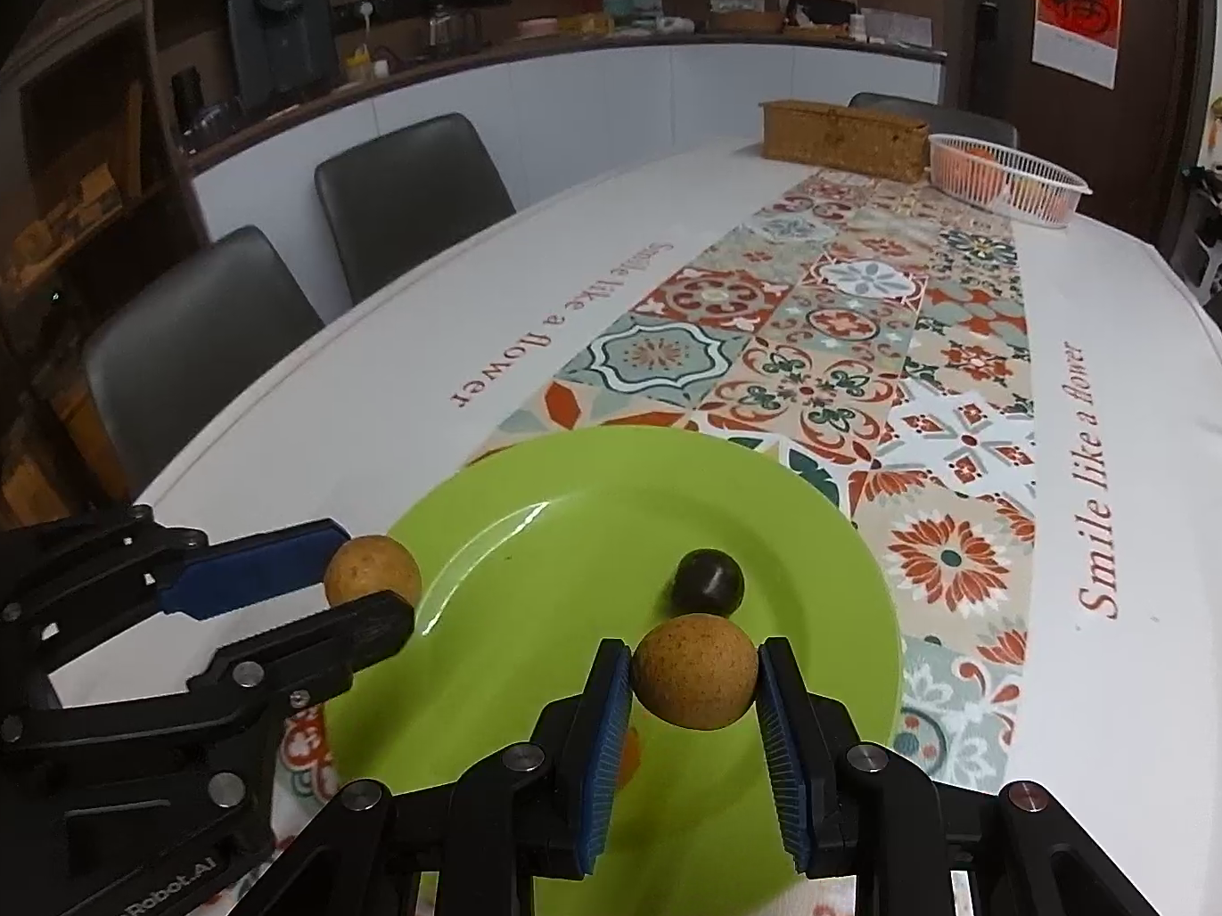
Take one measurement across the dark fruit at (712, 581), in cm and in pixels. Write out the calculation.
Physical span ≈ 2.5 cm
Edge pixels: (674, 579), (744, 584)
Apparent span = √((744 - 674)² + (584 - 579)²) = 70 px
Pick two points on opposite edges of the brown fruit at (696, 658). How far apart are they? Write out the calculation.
Physical span ≈ 2.5 cm
Edge pixels: (684, 726), (704, 614)
Apparent span = √((704 - 684)² + (726 - 614)²) = 114 px
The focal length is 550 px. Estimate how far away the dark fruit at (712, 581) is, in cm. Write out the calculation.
Depth = focal length · physical span / apparent span = 550 · 2.5 / 70 = 19.6 cm
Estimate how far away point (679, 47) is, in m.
1.366
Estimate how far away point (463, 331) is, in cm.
38.6
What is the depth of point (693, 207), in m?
0.562
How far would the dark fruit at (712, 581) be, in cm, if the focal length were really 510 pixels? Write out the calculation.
Depth = focal length · physical span / apparent span = 510 · 2.5 / 70 = 18.2 cm
